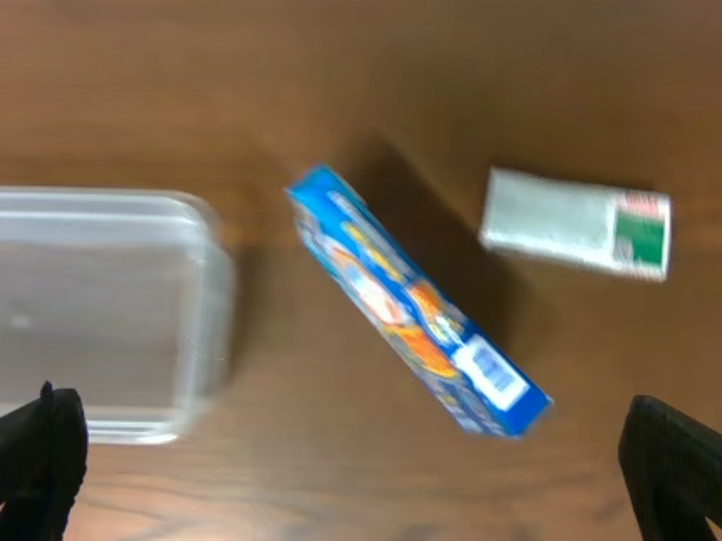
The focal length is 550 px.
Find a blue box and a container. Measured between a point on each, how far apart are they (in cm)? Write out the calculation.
Blue box: pixel (488, 396), depth ≈ 26.0 cm
Container: pixel (0, 288), depth ≈ 39.2 cm
Difference across the image ≈ 32.3 cm
Depth difference = 39.2 - 26.0 = 13.2 cm
Total distance = √(difference across the image² + depth difference²) = √(32.3² + 13.2²) = 34.9 cm
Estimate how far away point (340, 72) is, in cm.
42.1
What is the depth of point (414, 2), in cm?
43.5
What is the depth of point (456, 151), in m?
0.401
